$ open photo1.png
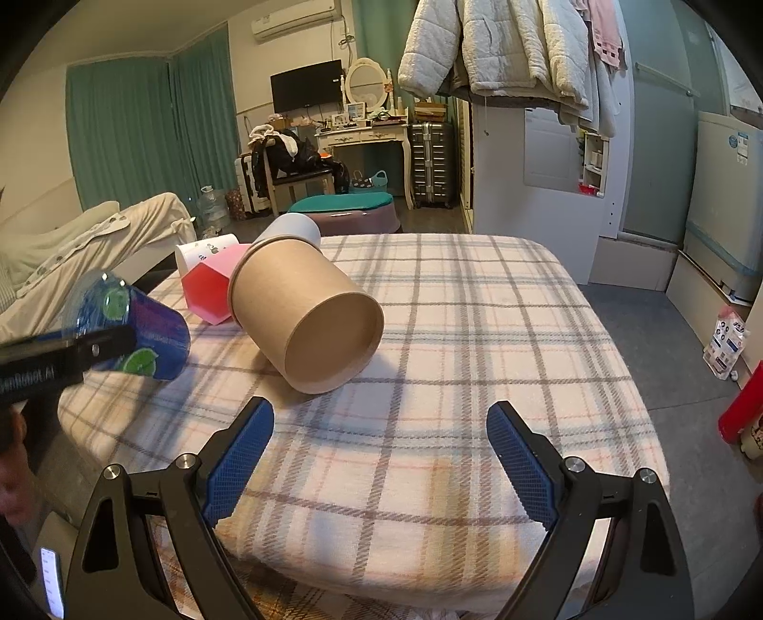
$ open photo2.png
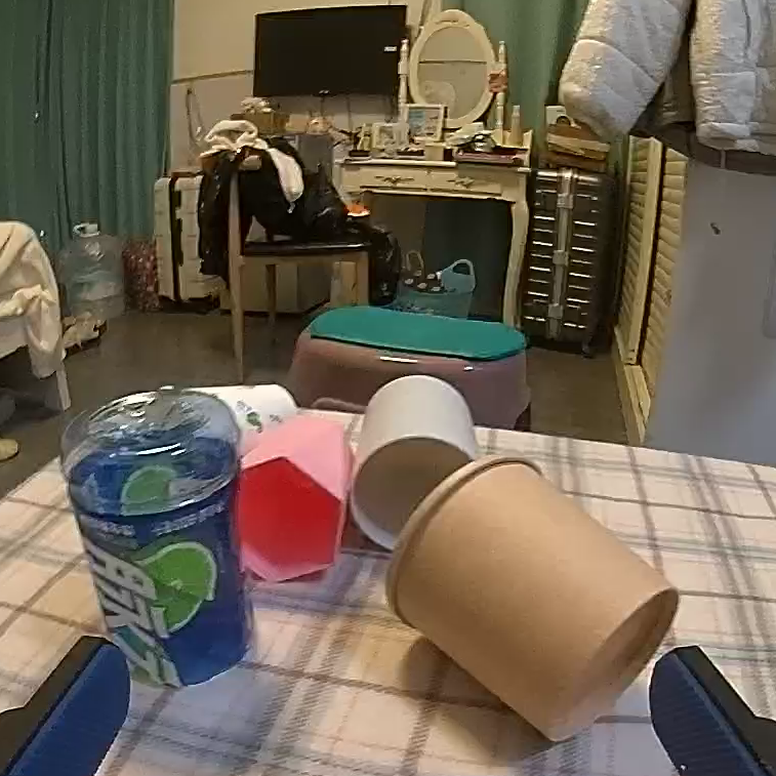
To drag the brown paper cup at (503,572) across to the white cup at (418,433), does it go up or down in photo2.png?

Up.

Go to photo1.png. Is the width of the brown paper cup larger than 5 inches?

No.

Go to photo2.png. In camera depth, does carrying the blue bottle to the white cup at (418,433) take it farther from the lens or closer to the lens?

Farther.

